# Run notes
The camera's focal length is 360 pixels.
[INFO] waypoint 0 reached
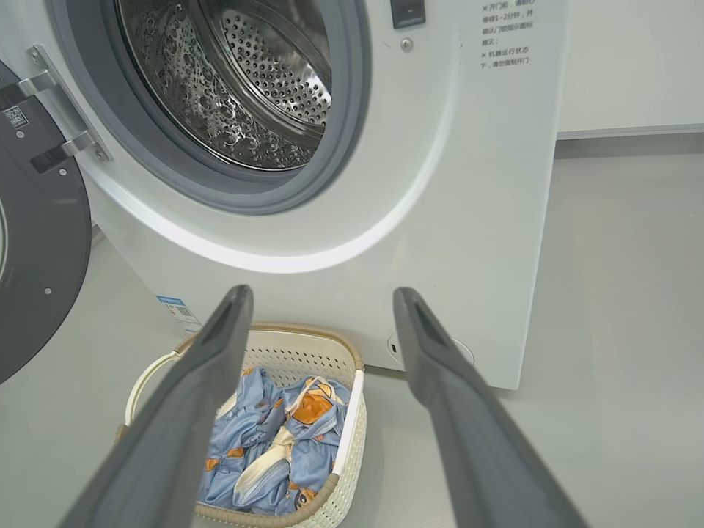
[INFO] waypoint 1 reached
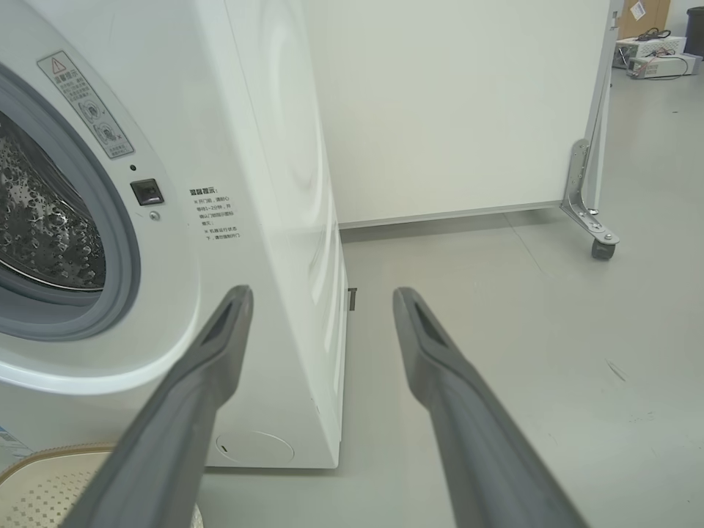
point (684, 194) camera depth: 104.2cm
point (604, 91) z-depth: 82.3cm
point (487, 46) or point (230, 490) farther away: point (487, 46)
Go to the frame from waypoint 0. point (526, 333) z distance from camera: 39.9cm
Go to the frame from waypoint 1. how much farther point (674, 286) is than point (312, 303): 34.0cm
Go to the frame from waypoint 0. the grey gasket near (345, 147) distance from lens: 32.0cm
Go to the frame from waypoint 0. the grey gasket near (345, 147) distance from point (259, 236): 17.1cm
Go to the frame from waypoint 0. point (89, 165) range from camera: 41.3cm
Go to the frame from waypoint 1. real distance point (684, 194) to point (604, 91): 44.9cm
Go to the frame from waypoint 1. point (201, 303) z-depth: 32.1cm
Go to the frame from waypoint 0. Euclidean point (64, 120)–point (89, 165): 6.0cm
